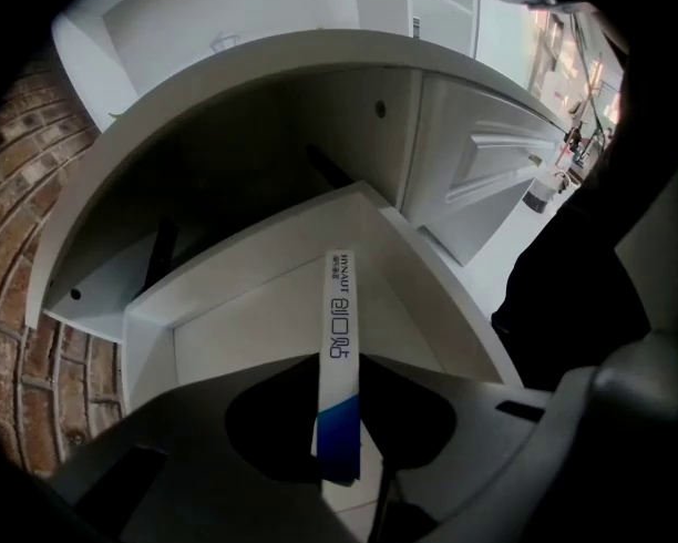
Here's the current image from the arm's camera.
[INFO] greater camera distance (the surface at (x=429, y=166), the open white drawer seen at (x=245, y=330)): The open white drawer seen at (x=245, y=330).
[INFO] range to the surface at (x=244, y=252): 14.9cm.
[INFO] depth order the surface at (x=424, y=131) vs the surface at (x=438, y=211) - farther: The surface at (x=438, y=211).
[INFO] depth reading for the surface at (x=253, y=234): 14.2cm.
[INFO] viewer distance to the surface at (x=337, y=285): 11.6cm.
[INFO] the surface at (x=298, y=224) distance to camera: 15.5cm.
